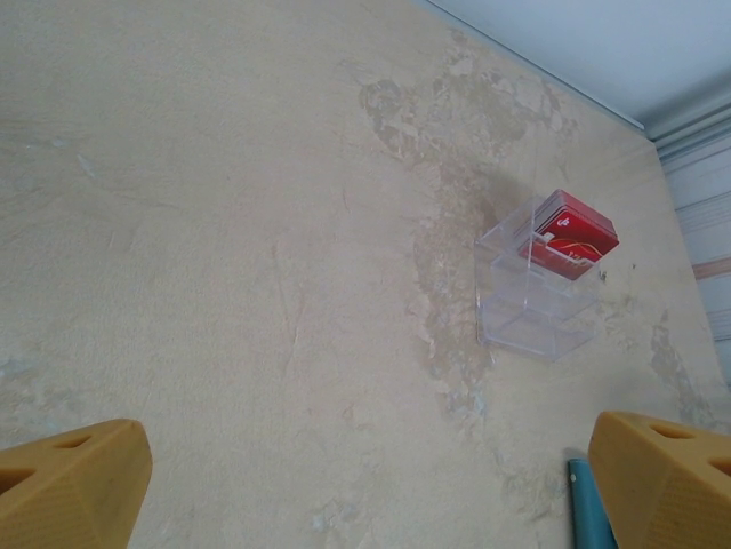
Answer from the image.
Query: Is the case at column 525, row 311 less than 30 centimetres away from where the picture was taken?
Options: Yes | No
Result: No
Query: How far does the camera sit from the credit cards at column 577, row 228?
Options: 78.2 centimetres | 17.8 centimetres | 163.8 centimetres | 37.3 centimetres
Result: 37.3 centimetres
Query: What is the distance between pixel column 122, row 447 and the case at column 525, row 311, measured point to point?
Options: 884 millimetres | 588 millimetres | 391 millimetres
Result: 391 millimetres
